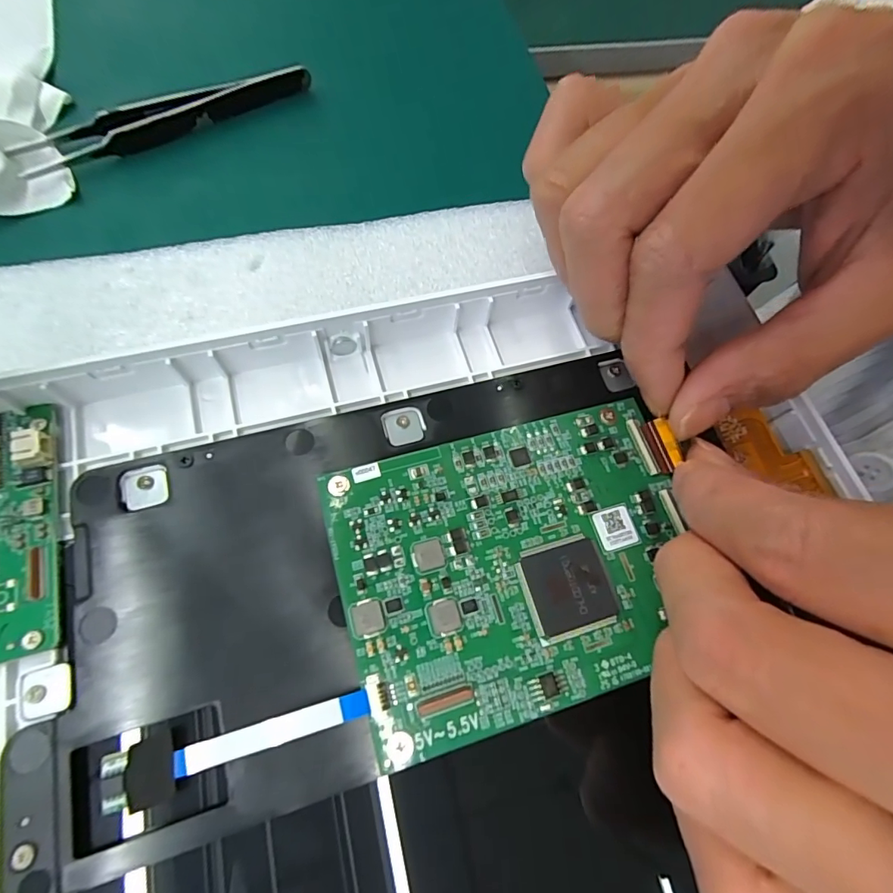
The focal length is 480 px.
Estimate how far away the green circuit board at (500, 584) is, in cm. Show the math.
Edge pixels: (342, 608), (682, 522)
Physical span parallel to the image plane ≈ 8.9 cm
Span in the image = √((682 − 342)² + (608 − 522)²) = 351 px
Depth = focal length × physical span / span in the image = 480 × 8.9 / 351 = 12.2 cm
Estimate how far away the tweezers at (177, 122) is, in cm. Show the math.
Edge pixels: (13, 156), (308, 71)
Physical span parallel to the image plane ≈ 12.2 cm
Span in the image = √((308 − 13)² + (156 − 71)²) = 307 px
Depth = focal length × physical span / span in the image = 480 × 12.2 / 307 = 19.1 cm
